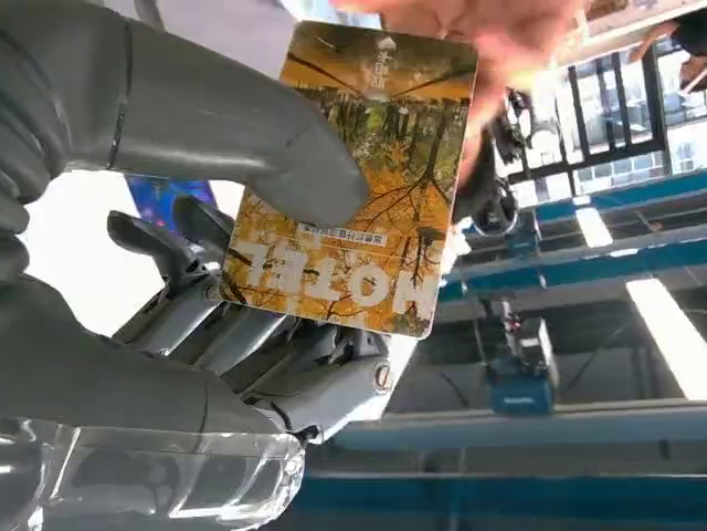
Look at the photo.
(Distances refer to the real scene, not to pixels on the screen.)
Between the spot at pixel x=512, y=486 and the spot at pixel x=523, y=332, the distance is 62 cm.
The camera's distance to the spot at pixel x=536, y=393 comes out to 196 cm.
The depth of the spot at pixel x=418, y=462 minus the depth of the spot at pixel x=512, y=486 comes out to 47 cm.
